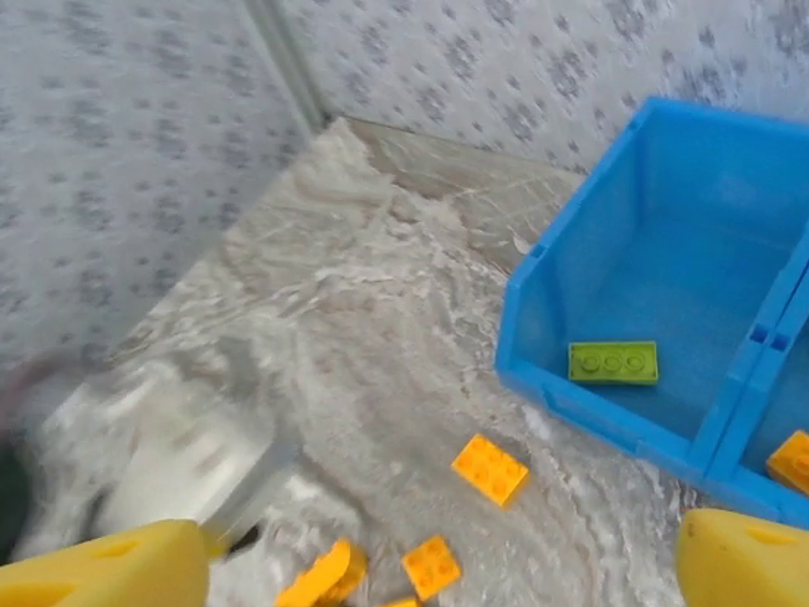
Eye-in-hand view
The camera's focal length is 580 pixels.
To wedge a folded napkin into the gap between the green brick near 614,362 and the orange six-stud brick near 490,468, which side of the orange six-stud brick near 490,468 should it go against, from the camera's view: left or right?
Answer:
right
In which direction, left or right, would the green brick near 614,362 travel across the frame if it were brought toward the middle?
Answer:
left
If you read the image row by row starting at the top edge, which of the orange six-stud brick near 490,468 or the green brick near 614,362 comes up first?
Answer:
the green brick
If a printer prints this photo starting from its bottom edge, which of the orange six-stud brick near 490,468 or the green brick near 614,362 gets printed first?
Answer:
the orange six-stud brick
